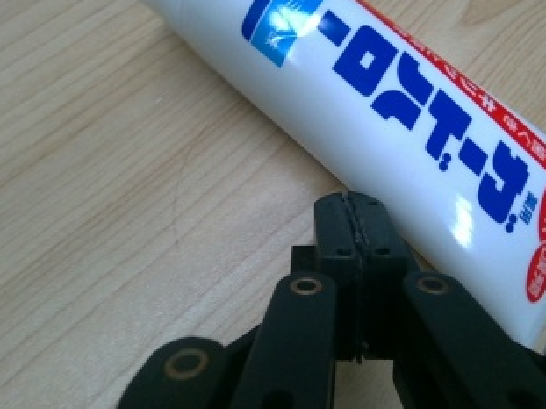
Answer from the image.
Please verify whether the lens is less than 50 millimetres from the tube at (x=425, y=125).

no

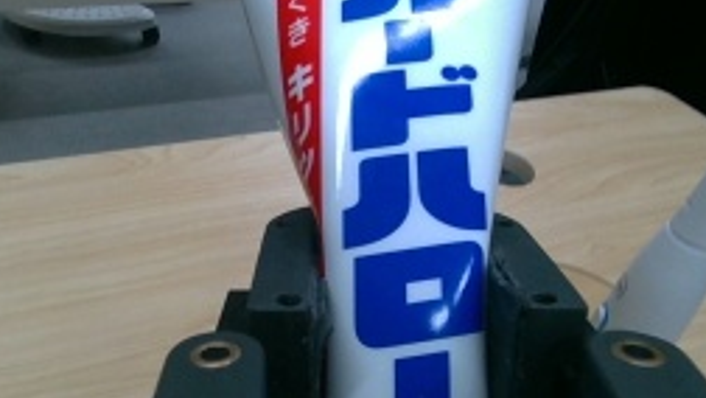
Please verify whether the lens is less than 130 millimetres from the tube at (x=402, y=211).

yes

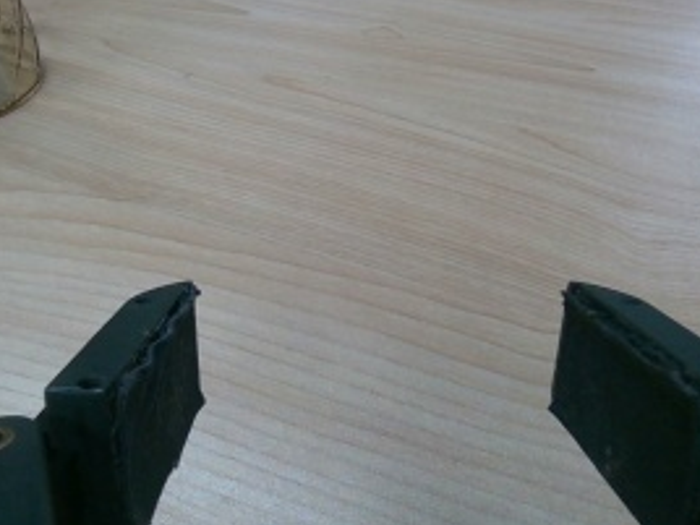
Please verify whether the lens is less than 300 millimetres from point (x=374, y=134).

yes

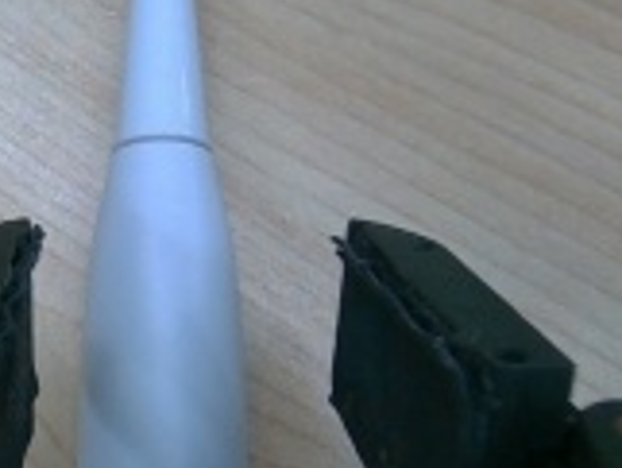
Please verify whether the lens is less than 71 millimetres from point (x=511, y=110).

no

